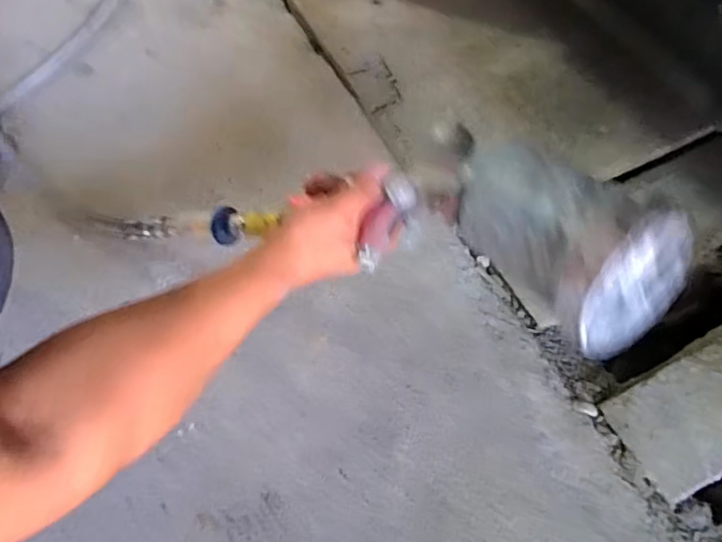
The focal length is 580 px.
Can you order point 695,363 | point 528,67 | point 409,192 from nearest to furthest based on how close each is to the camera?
point 409,192
point 695,363
point 528,67

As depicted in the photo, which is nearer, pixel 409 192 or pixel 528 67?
pixel 409 192

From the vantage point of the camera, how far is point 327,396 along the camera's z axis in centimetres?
54.5

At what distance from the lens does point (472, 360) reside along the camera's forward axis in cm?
55.6

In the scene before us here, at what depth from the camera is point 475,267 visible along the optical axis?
2.044 feet

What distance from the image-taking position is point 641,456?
1.722 feet

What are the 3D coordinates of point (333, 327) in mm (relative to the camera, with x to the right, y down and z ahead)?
(-28, 57, 582)

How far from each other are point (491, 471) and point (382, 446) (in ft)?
0.32

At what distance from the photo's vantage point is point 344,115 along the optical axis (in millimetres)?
721

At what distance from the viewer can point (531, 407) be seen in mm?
536

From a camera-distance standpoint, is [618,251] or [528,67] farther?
[528,67]

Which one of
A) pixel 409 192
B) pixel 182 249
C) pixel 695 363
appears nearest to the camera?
pixel 409 192

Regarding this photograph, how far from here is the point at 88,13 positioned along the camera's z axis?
0.84 m

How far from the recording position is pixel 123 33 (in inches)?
32.93

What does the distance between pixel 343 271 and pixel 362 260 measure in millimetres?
19

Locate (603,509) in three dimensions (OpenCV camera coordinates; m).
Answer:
(0.208, 0.205, 0.495)

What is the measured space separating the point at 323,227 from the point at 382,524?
0.838 feet

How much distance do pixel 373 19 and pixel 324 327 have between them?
45.6cm

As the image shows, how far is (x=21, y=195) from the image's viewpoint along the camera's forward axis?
668 mm

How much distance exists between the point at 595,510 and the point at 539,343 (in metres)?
0.17

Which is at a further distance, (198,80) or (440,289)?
(198,80)

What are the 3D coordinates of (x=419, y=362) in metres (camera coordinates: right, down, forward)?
(0.057, 0.088, 0.556)

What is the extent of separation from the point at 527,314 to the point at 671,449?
0.584ft
